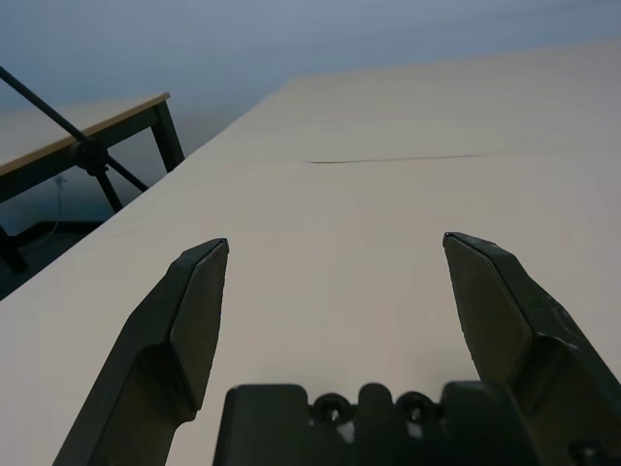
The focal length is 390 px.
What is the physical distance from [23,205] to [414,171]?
2338 mm

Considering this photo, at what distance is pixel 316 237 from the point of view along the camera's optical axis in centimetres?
30.1

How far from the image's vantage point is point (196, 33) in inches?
43.91

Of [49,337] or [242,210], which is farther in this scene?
[242,210]

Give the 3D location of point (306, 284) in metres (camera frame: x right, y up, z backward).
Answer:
(-0.002, -0.033, -0.252)

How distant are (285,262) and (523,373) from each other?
0.679 feet

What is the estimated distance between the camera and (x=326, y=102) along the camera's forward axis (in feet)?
2.261

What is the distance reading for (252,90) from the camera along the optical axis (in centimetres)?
114.6

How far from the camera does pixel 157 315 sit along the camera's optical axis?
8.3 centimetres

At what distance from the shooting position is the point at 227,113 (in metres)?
1.229

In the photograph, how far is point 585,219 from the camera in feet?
0.870

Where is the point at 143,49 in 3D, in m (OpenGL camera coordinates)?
(-0.528, 0.584, -1.207)

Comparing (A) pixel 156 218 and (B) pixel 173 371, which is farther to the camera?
(A) pixel 156 218

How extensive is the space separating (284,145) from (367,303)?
33.5 cm

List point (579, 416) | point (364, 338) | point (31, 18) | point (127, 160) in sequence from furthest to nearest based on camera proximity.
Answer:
1. point (127, 160)
2. point (31, 18)
3. point (364, 338)
4. point (579, 416)

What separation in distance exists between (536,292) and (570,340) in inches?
0.55

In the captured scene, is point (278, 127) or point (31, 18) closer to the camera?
point (278, 127)

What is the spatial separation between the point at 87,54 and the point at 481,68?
1.248 m

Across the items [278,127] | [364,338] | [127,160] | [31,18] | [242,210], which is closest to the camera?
[364,338]

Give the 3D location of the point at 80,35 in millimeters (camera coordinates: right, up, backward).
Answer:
(-756, 655, -1254)

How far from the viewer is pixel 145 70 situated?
1247mm

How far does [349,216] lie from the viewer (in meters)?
0.323

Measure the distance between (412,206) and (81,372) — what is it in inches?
10.21
